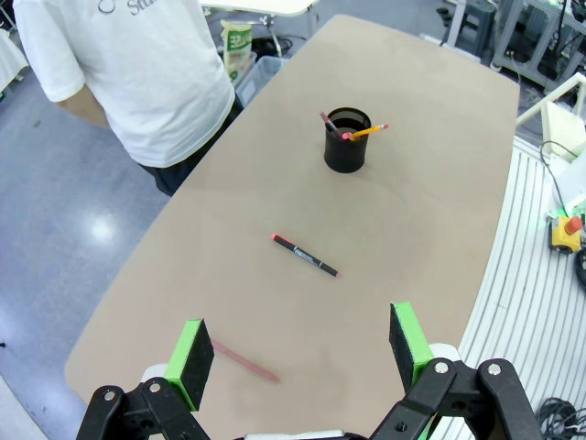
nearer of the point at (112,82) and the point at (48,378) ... the point at (112,82)
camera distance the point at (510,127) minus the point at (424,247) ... 11 cm
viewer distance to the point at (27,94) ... 241 cm
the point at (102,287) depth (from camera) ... 155 cm
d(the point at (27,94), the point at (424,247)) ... 377 cm
